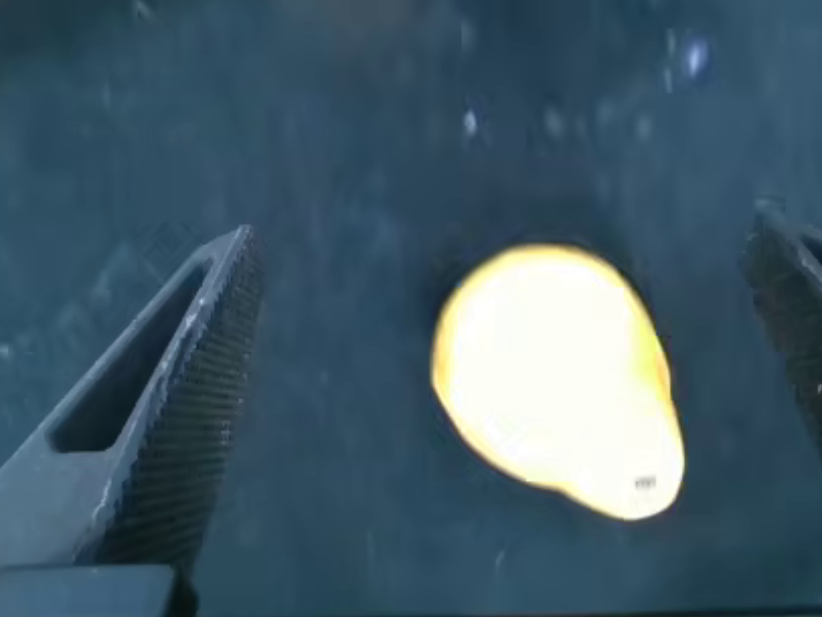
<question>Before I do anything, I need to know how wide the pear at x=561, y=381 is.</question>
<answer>7.2 cm.</answer>
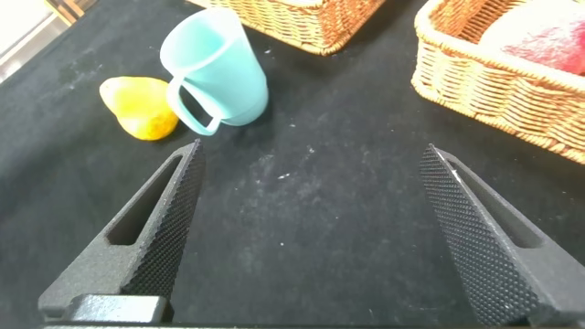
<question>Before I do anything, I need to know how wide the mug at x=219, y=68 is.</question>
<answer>8.8 cm.</answer>
